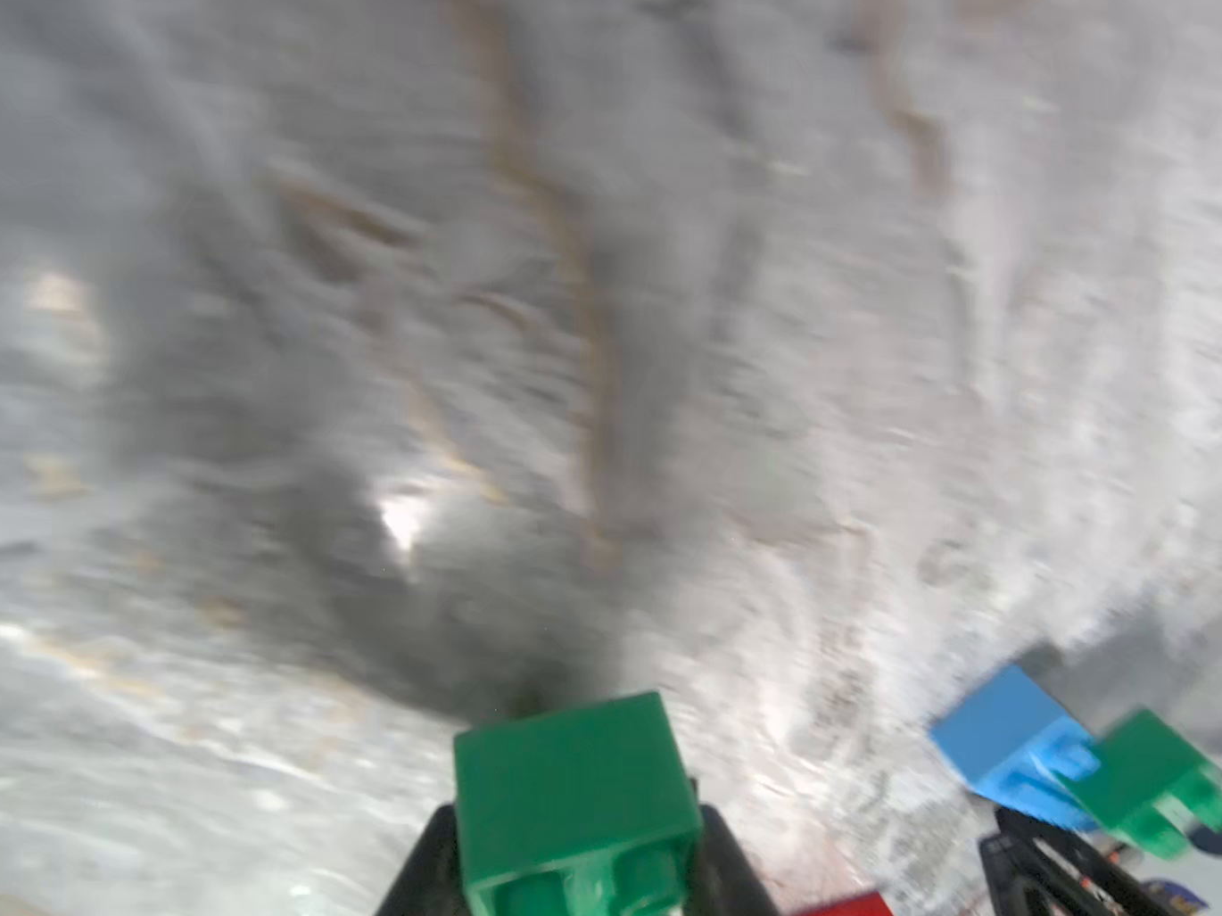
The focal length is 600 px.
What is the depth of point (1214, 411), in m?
0.133
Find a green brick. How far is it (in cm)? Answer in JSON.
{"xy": [579, 814], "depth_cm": 7.8}
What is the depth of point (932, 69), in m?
0.070
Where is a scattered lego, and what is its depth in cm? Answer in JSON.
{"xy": [1013, 744], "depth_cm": 17.0}
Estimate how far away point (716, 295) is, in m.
0.077
